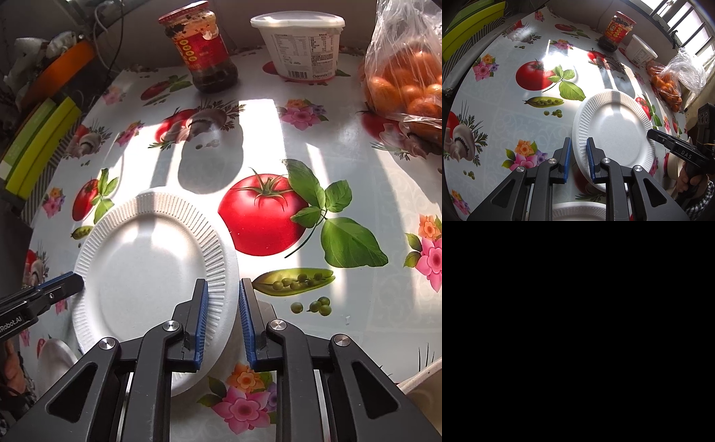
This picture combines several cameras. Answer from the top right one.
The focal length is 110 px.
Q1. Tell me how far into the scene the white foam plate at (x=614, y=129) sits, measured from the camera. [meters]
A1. About 0.157 m.

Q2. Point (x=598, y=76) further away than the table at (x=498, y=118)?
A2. Yes.

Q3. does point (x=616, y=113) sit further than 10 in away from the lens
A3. No.

